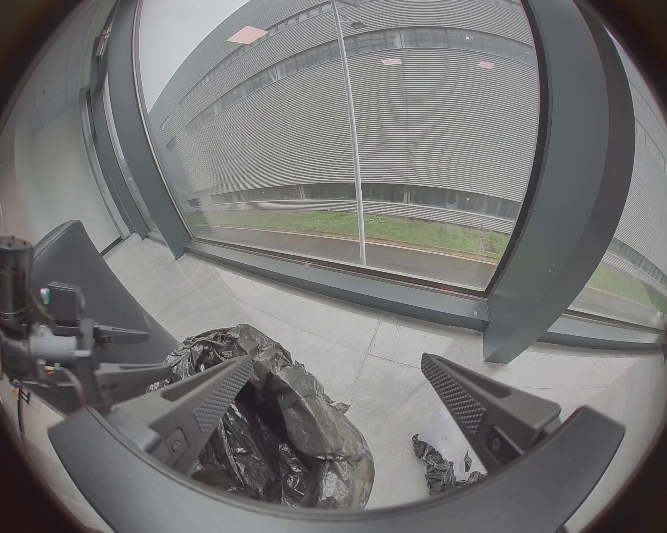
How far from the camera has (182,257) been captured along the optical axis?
862 mm

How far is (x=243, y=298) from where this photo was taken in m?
0.547

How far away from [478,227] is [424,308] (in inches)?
8.07

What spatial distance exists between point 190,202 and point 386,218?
88.9cm

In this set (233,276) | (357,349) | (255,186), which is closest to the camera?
(357,349)

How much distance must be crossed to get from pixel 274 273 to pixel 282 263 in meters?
0.041

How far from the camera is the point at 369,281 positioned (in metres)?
0.458

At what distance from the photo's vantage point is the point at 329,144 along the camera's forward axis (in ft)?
1.087

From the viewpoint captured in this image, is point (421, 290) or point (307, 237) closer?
point (421, 290)

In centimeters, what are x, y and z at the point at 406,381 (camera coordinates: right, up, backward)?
(14.9, -22.8, -31.5)

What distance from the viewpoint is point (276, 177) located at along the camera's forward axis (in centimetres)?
43.9

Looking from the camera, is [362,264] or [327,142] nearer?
[327,142]

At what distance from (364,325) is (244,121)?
605 mm

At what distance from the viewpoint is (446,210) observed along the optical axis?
0.308 m

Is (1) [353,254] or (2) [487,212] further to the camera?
(1) [353,254]

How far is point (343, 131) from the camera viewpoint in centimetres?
30.2

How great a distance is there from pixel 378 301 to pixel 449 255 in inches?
7.66

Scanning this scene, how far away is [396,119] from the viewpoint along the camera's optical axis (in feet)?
0.822

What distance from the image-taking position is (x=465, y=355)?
0.314 m

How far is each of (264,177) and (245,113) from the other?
0.599 ft

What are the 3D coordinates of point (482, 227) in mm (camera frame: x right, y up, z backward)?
(293, 80, -289)

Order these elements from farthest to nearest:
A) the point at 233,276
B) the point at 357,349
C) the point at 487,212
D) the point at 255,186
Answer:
the point at 233,276 > the point at 255,186 > the point at 357,349 > the point at 487,212

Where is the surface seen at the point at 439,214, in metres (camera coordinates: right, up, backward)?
(0.214, 0.106, -0.320)
